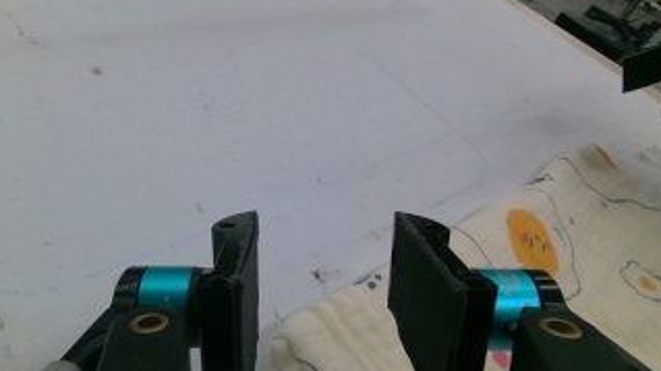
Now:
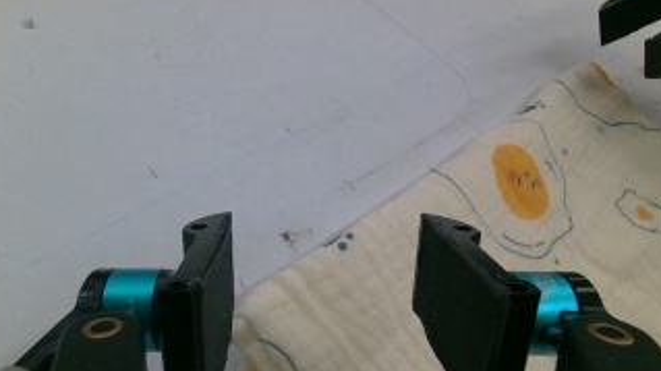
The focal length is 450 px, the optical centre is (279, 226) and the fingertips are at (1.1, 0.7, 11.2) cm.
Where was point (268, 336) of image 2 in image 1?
[306, 357]
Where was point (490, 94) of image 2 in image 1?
[502, 165]
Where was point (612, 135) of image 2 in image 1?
[615, 211]
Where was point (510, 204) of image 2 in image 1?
[523, 263]
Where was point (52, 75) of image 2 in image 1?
[115, 115]
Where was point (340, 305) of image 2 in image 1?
[369, 339]
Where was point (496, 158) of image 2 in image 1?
[509, 221]
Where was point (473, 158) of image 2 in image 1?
[489, 219]
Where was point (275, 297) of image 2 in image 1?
[312, 324]
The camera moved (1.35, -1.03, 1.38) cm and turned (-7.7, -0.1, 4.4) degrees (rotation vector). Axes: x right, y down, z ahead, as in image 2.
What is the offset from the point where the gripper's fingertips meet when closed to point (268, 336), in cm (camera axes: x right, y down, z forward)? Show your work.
Match in image 1: (306, 357)
Lens distortion: small
Without the rotation = (306, 357) rotated by (7.7, 0.1, -4.4) degrees = (313, 291)
Shift in x = 313 − 268 = 45 px
Pixels from centre = 313 − 279 = 34 px
Depth = (focal length × move right − pixels from centre × move ahead) / shift = (450 × 1.35 − 34 × 1.38) / 45 = (607.5 − 46.92) / 45 = 560.58 / 45 = 12.5 cm
Right of the camera = (x − centre x) × depth / focal length = (268 − 279) × 12.5 / 450 = -0.3 cm
Down from the camera = (y − centre y) × depth / focal length = (336 − 226) × 12.5 / 450 = 3.1 cm
Offset = (right, down, depth) − fingertips = (-0.3, 3.1, 12.5) − (1.1, 0.7, 11.2) = (-1.4, 2.4, 1.3) cm
Between the fingers? no
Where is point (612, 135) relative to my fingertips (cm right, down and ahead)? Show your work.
Match in image 1: (615, 211)
Lens distortion: small
Without the rotation = (615, 211) rotated by (7.7, 0.1, -4.4) degrees = (618, 123)
Shift in y = 123 − 135 = -12 px
Pixels from centre = 123 − 226 = -103 px
Depth = (focal length × move down − pixels from centre × move ahead) / shift = (450 × (-1.03) − (-103) × 1.38) / (-12) = (-463.5 − (-142.14)) / (-12) = -321.36 / (-12) = 26.8 cm
Right of the camera ≈ 20.0 cm
Down from the camera ≈ -5.5 cm
Offset = (right, down, depth) − fingertips = (20.0, -5.5, 26.8) − (1.1, 0.7, 11.2) = (18.9, -6.2, 15.6) cm
Between the fingers? no
